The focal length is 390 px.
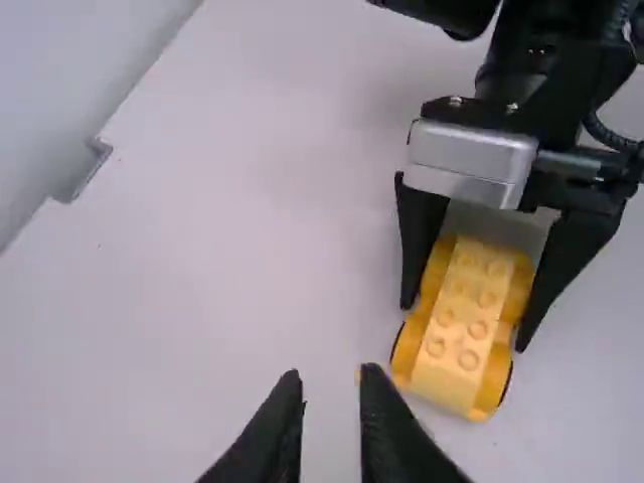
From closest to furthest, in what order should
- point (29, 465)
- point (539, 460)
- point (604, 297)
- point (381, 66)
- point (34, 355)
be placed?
point (539, 460) < point (604, 297) < point (29, 465) < point (34, 355) < point (381, 66)

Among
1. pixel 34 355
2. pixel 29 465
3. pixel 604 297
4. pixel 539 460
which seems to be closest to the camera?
pixel 539 460

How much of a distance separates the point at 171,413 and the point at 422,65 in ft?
1.049

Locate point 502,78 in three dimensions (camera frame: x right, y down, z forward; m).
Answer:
(0.080, -0.078, 0.182)

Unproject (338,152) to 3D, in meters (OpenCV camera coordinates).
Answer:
(0.006, -0.072, 0.305)

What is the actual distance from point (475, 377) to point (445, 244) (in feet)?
0.245

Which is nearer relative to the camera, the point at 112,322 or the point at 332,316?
the point at 332,316

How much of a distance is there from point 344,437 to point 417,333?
73mm

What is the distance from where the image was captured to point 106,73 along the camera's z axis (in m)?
0.383

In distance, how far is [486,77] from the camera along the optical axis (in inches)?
7.47

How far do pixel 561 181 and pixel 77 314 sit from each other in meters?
0.325

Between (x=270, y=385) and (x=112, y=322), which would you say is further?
(x=112, y=322)

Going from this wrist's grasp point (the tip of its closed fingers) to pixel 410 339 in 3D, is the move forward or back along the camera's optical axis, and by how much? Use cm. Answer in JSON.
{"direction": "forward", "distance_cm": 11.6}

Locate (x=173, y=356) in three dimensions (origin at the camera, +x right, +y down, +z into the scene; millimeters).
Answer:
(-105, 75, 262)

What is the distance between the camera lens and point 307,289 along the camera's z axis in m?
0.263

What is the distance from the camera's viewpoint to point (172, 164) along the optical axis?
0.336 metres

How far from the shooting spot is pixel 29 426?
26.2 centimetres

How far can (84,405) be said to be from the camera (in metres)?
0.260

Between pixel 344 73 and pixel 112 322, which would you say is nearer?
pixel 112 322

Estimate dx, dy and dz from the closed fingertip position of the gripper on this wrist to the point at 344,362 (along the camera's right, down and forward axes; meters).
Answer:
(0.008, 0.037, 0.143)

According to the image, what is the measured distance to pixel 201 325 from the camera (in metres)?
0.267

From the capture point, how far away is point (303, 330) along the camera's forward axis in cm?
25.1

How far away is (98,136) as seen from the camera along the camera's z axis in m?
0.374

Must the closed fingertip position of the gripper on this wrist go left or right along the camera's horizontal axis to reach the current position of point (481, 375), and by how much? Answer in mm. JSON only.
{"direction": "right", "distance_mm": 73}

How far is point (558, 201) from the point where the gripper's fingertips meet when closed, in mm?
139

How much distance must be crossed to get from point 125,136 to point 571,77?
35.6 centimetres

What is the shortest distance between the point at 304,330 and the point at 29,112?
1.016 feet
